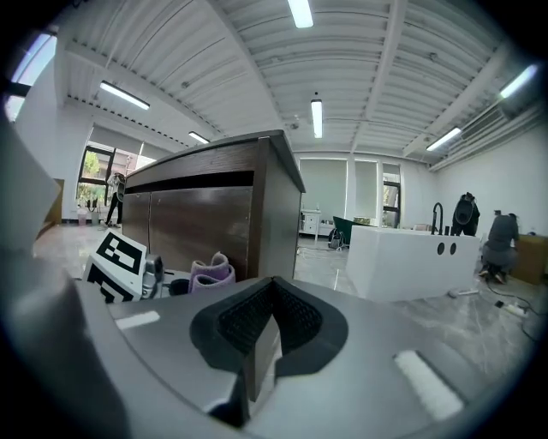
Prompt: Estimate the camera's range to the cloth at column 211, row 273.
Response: 0.144 metres, roughly.

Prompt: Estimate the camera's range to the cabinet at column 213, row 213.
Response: 0.216 metres, roughly.

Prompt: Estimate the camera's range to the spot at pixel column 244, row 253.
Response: 0.193 metres, roughly.

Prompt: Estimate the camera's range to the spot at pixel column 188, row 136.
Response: 3.492 metres, roughly.

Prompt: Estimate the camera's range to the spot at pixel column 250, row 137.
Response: 0.192 metres, roughly.

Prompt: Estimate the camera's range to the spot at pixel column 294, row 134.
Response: 3.357 metres, roughly.

